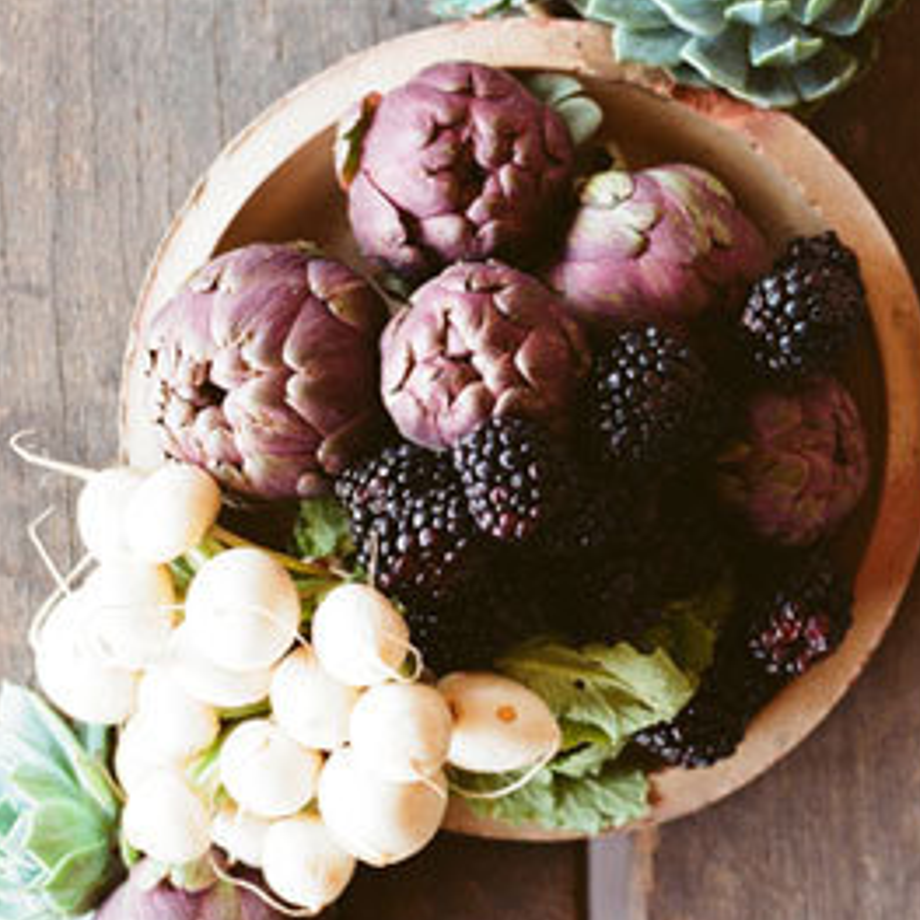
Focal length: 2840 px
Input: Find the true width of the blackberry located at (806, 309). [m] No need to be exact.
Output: roughly 0.03m
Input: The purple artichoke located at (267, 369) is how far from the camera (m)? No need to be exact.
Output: roughly 0.77m
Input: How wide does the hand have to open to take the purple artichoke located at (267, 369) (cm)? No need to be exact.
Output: roughly 7cm
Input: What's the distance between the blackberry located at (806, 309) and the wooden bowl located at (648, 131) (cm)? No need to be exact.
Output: roughly 10cm
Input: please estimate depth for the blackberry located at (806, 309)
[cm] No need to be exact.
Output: roughly 78cm
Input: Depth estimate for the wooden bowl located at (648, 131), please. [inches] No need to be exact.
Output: roughly 33in
